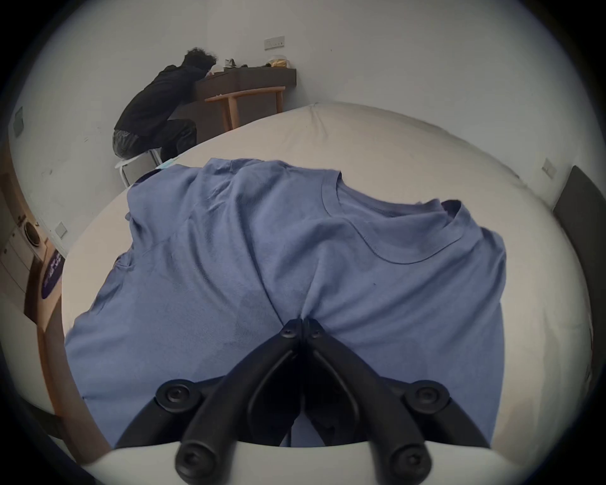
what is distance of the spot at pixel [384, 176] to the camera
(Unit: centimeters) Around 25 centimeters.
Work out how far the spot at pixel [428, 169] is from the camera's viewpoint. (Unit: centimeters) Around 29 centimeters.
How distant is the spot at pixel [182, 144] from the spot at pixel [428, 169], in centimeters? Around 132 centimeters.
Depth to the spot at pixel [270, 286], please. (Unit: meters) Around 0.13 meters.
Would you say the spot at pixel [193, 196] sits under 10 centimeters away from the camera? No.
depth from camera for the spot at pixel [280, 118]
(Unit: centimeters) Around 52 centimeters.
